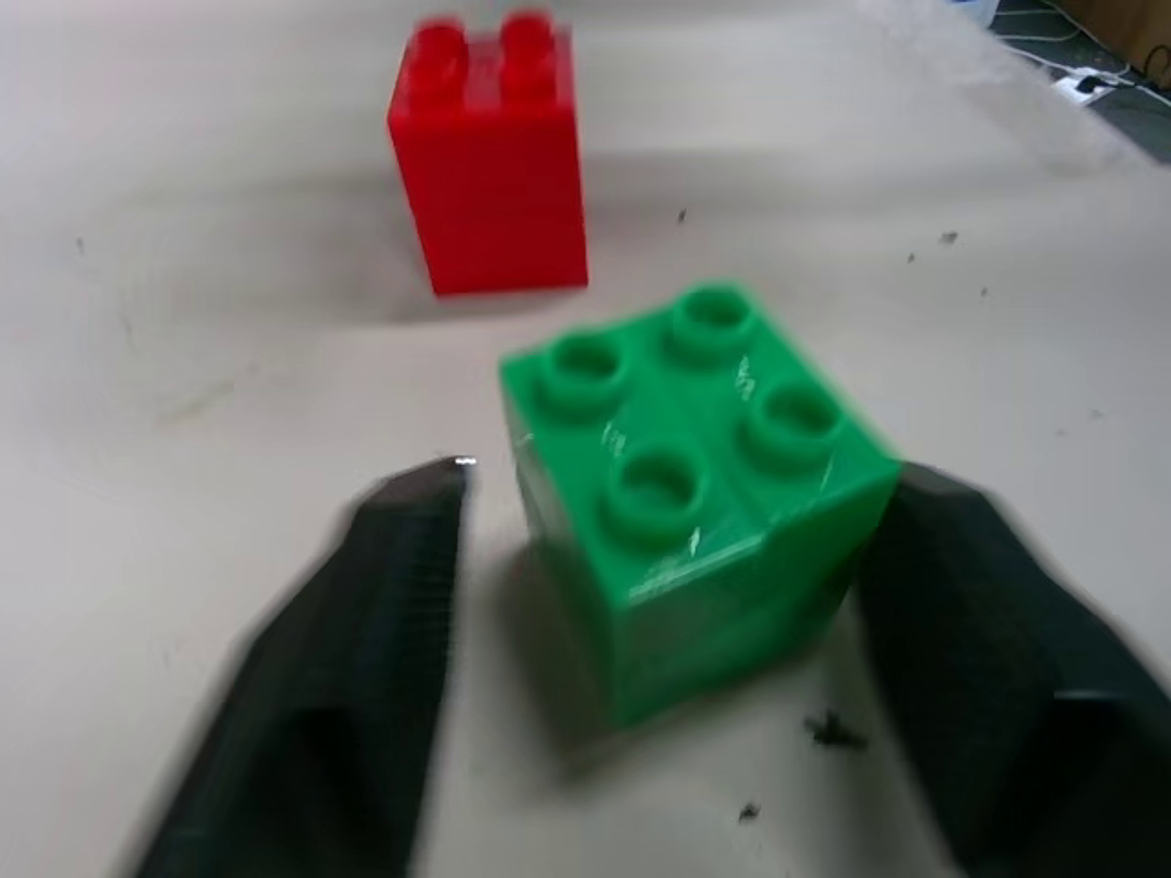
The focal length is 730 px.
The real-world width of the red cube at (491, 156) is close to 0.03 m.
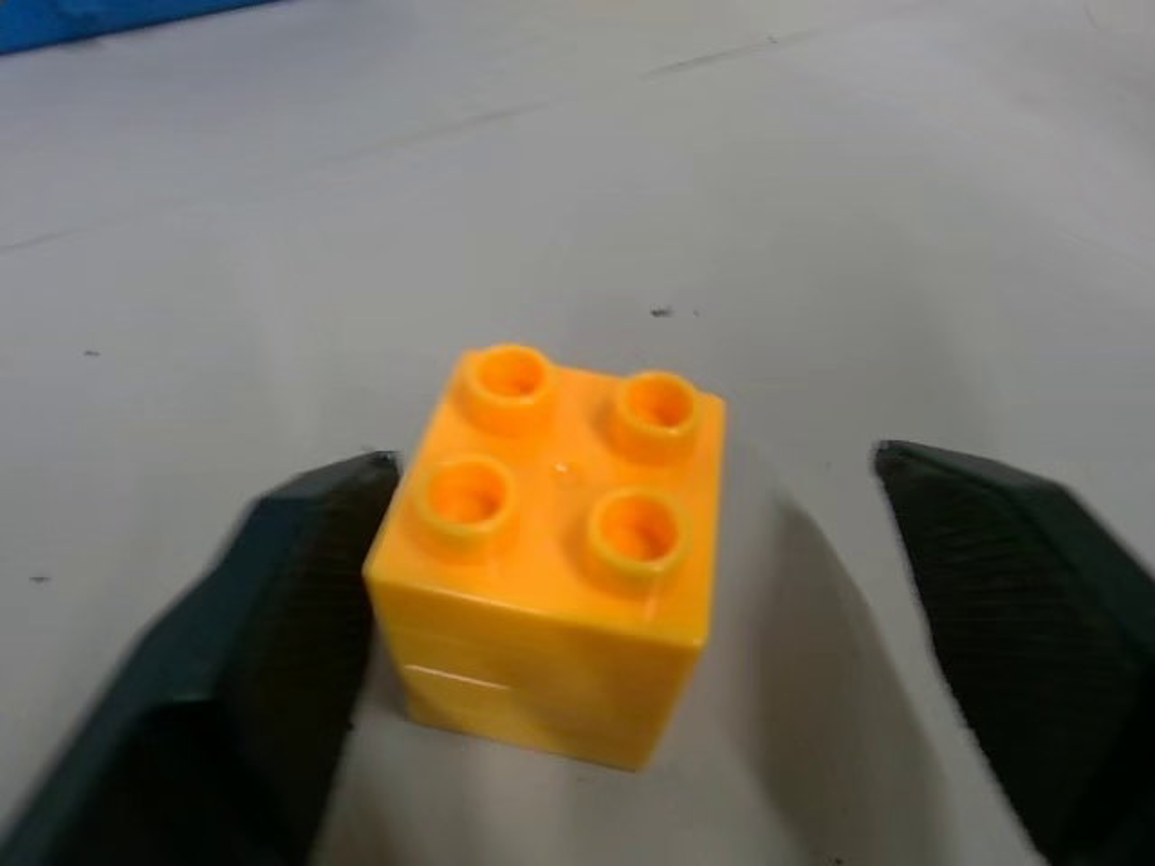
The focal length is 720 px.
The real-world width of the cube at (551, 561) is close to 0.03 m.
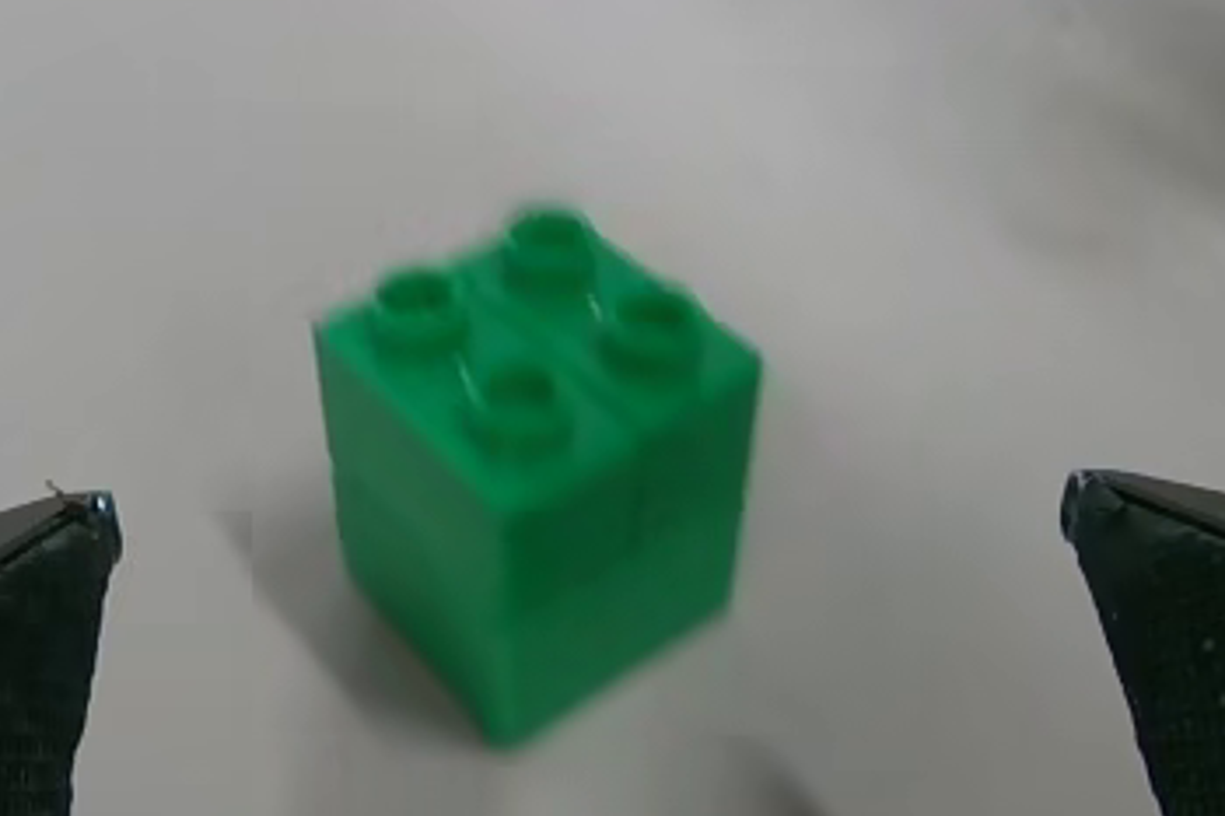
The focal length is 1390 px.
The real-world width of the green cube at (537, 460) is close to 0.05 m.
